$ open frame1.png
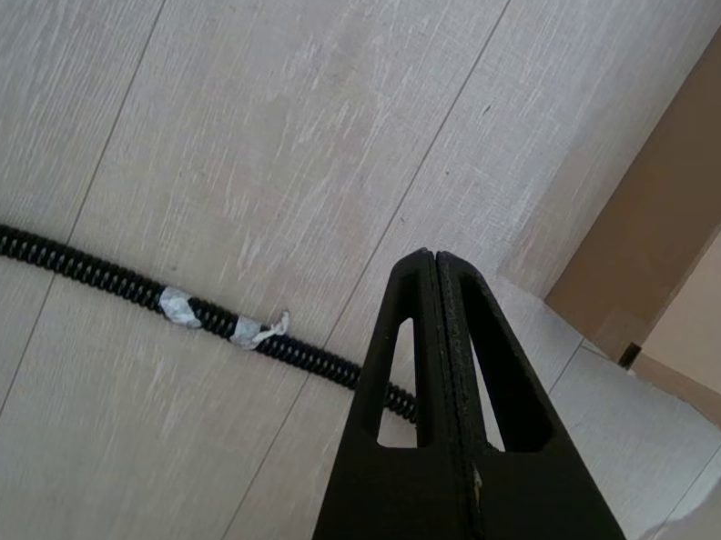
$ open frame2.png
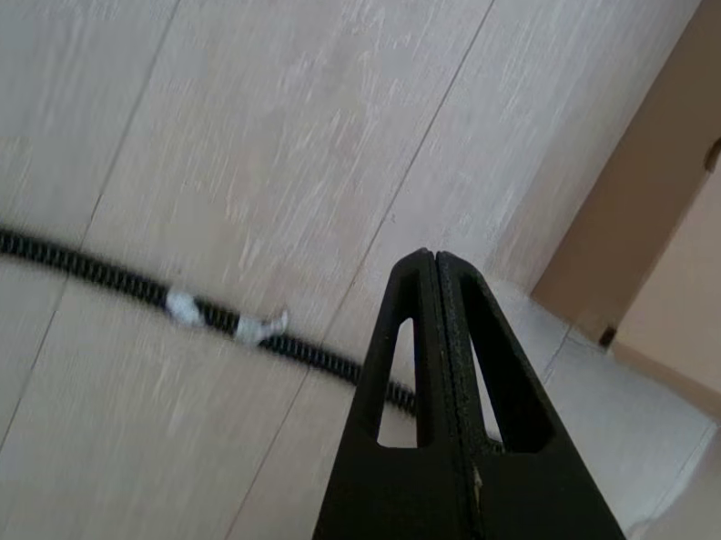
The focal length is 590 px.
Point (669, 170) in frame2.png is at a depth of 0.424 m.
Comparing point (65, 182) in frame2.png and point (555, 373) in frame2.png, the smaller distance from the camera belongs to point (65, 182) in frame2.png.
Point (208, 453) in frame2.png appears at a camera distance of 0.518 m.
